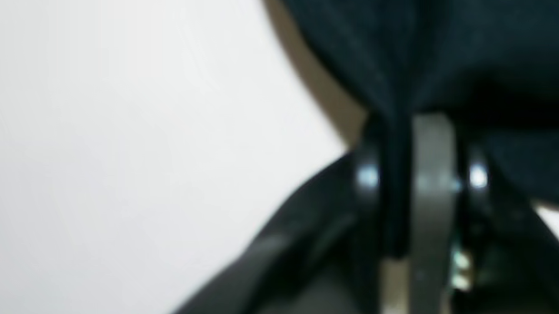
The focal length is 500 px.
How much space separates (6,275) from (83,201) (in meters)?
0.029

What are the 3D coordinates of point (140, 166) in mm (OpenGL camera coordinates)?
(-33, -3, -136)

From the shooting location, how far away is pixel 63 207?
0.461 ft

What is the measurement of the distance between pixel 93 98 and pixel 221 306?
0.272 ft

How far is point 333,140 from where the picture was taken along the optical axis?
0.128 metres

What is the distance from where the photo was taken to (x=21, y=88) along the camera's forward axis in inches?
5.46

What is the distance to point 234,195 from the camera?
0.134 m

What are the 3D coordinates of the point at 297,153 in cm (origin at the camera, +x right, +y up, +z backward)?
(0.5, 0.1, -13.0)

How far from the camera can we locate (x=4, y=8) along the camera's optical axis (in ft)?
0.451

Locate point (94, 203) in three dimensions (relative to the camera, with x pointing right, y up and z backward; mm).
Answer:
(-44, -12, -139)

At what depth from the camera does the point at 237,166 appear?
13.3 cm

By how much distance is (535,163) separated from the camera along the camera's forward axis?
123 millimetres

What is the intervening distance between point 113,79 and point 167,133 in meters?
0.018

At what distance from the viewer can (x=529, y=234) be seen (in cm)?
7.4

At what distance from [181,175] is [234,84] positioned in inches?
1.06

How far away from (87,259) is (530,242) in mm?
111

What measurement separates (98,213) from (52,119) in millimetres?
25

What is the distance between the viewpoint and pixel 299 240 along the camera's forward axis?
0.267ft
